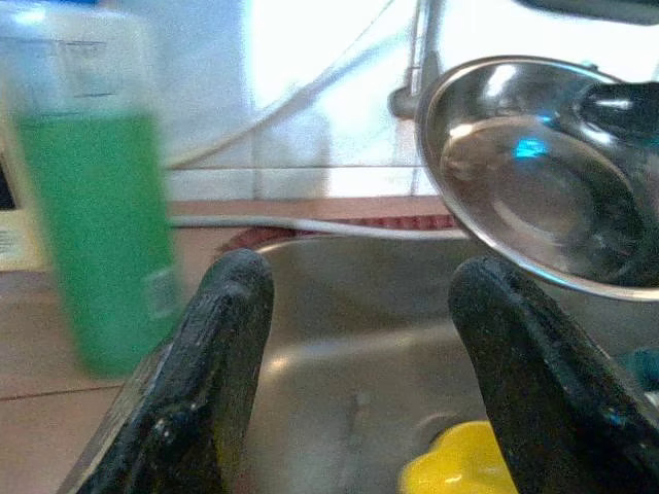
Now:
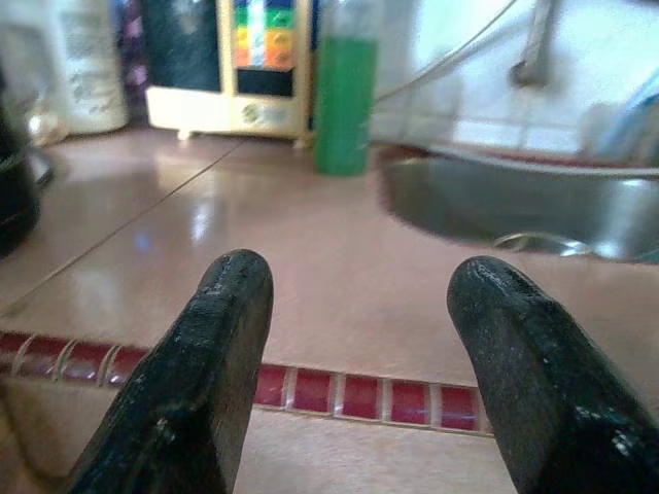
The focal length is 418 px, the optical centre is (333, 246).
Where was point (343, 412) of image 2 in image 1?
out of view
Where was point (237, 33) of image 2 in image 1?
out of view
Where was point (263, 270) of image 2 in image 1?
on the gripper
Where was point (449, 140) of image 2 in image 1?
[322, 198]
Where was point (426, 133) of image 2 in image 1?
[290, 191]
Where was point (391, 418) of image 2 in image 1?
out of view
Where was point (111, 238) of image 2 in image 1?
out of view
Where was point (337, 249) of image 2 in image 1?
out of view
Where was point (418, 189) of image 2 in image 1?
[289, 285]
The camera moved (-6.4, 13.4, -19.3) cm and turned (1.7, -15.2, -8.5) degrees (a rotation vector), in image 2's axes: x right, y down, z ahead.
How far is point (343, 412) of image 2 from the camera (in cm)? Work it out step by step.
In image 1: out of view, so can't triangulate
Depth by eye ≈ 17.6 cm
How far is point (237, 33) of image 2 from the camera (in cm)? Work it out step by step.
In image 1: out of view, so can't triangulate
Depth by eye ≈ 46.1 cm
